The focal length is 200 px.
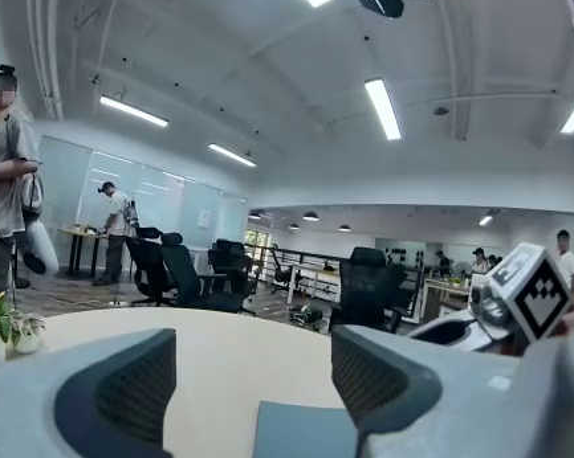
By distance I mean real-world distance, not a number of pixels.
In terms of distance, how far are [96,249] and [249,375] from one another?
12.629 ft

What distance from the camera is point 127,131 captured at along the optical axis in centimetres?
313.1

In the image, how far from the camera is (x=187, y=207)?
14.545ft

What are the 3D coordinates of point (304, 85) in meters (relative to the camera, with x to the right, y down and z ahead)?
(0.355, -2.424, 2.998)

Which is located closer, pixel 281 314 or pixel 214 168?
pixel 281 314

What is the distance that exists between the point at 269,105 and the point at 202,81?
1329 millimetres

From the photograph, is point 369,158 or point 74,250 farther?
point 369,158

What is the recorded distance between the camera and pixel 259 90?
3.127 m

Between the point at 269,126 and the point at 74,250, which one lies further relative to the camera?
the point at 269,126

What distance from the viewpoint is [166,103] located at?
3.147 m

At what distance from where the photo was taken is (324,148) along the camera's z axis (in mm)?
4729

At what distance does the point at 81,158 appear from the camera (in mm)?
2485

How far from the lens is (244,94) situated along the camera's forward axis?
323.7cm

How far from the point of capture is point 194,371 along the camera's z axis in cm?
33.2

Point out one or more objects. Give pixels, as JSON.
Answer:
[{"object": "person", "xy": [1, 189]}, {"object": "notebook", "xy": [312, 446]}]

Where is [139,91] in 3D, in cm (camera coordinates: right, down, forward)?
(-263.3, -261.9, 268.2)

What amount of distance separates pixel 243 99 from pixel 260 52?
44.86 inches

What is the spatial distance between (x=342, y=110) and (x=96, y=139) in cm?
479.9
